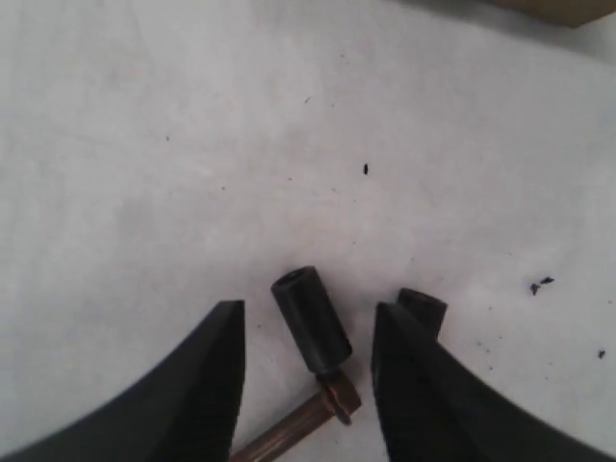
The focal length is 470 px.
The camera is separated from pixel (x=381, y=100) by 191 mm.
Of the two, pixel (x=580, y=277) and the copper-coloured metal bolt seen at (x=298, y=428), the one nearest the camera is the copper-coloured metal bolt seen at (x=298, y=428).
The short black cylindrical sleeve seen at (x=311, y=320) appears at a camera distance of 163 mm.
